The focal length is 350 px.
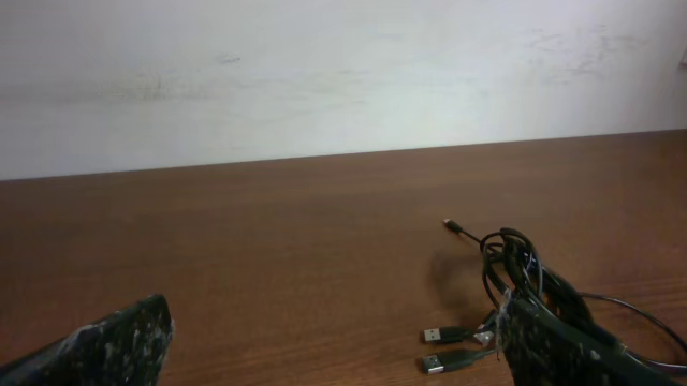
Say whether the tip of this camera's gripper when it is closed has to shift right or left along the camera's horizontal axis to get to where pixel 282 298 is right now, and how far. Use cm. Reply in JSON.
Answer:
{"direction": "left", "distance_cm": 5.8}

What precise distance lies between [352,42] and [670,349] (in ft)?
1.740

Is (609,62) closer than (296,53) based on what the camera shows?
No

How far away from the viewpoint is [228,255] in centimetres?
38.6

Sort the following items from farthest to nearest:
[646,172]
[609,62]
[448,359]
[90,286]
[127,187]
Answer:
[609,62], [646,172], [127,187], [90,286], [448,359]

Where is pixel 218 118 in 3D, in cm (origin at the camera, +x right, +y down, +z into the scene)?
(-20.7, -12.3, 57.1)

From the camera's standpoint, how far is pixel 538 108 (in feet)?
2.253

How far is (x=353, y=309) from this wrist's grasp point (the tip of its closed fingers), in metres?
0.237

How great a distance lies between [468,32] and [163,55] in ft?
1.617

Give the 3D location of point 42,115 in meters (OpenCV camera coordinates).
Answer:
(-0.452, -0.117, 0.516)

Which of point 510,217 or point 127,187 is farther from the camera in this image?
point 127,187

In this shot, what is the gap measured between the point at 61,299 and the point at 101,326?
346 millimetres

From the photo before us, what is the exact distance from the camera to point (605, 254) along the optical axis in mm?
391

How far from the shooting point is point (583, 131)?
28.83 inches

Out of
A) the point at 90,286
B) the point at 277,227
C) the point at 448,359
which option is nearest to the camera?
the point at 448,359

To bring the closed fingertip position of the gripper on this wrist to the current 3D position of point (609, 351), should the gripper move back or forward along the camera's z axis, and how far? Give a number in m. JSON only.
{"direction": "back", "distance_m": 0.027}

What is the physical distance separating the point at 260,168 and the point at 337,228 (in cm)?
21.7

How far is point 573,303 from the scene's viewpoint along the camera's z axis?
30.3cm

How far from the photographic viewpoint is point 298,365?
0.272 meters

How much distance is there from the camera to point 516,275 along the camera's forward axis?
30.1cm

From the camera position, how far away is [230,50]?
0.531m

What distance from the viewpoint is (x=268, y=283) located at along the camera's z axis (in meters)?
0.349

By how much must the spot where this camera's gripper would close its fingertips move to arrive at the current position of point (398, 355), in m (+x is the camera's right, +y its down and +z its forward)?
(0.045, 0.097, 0.185)

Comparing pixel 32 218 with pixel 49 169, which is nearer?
pixel 32 218

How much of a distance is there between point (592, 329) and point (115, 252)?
1.558 ft

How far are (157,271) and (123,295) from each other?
3.7cm

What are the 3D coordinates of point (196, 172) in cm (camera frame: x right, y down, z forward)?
(-24.3, -3.5, 57.3)
